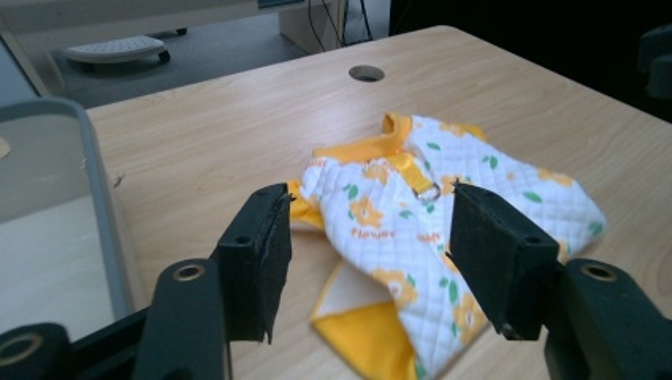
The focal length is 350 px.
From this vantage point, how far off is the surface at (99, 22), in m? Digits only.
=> 1.080
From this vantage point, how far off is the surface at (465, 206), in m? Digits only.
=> 0.091
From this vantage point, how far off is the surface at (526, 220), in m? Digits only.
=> 0.077
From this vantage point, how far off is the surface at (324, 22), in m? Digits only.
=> 1.613
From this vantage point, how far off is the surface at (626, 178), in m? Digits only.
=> 0.339
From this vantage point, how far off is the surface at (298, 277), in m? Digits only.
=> 0.247
